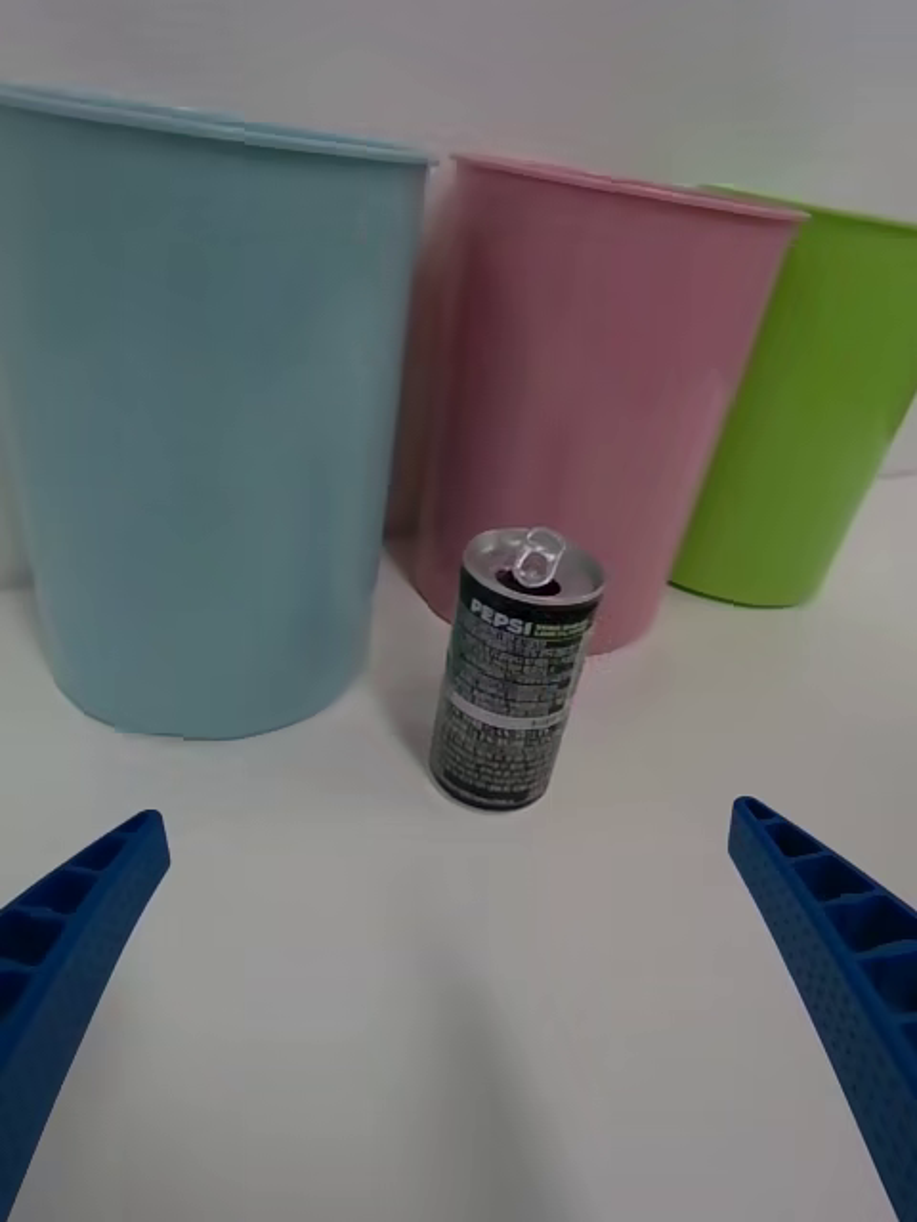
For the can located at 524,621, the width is 4.8 cm.
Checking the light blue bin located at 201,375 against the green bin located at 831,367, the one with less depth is the light blue bin.
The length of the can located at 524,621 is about 11.3 cm.
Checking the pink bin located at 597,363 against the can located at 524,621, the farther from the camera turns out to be the pink bin.
